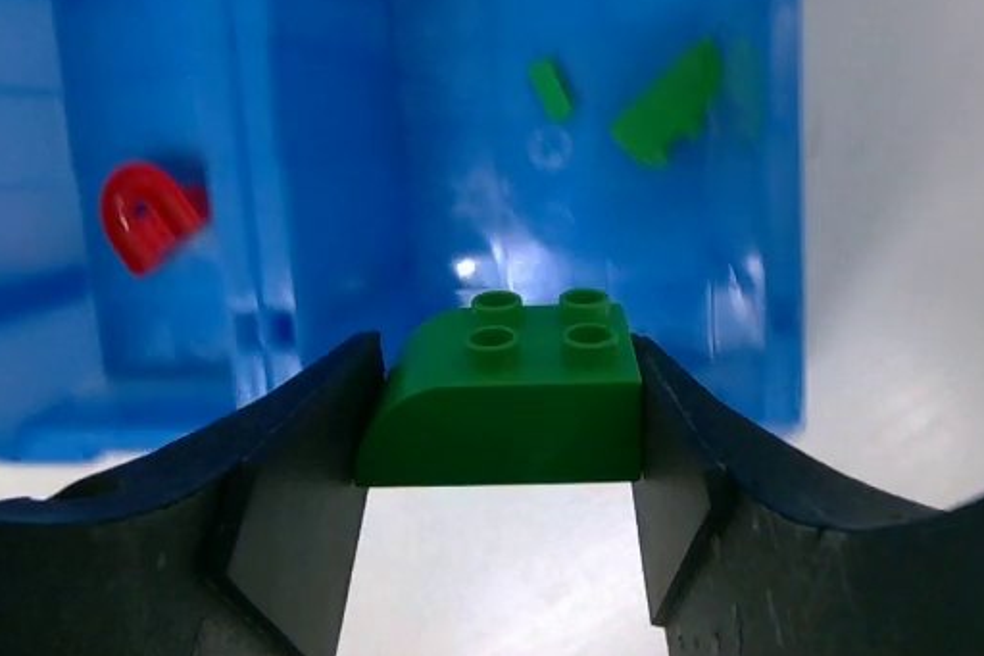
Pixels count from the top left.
<question>Distance of the tiny green brick at <544, 75> from the lens? Roughly is fine.</question>
<answer>30 cm</answer>
<question>How far is the larger green brick at <510, 393> from me, looking through this camera? Roughly is fine.</question>
<answer>12 cm</answer>
<question>Does the larger green brick at <510, 393> fit in 8 cm of space side to side?</question>
<answer>Yes</answer>
